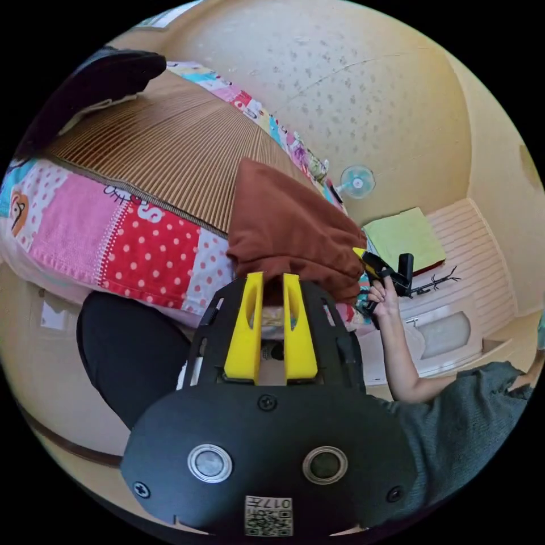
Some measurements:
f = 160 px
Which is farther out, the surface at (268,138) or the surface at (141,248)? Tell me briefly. That's the surface at (268,138).
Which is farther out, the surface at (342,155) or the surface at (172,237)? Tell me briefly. That's the surface at (342,155).
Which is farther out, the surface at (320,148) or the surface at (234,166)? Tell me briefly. That's the surface at (320,148).
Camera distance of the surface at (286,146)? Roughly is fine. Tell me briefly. 1022 millimetres or so.
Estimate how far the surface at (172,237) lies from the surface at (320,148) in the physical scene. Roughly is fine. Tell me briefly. Looks like 1961 millimetres.
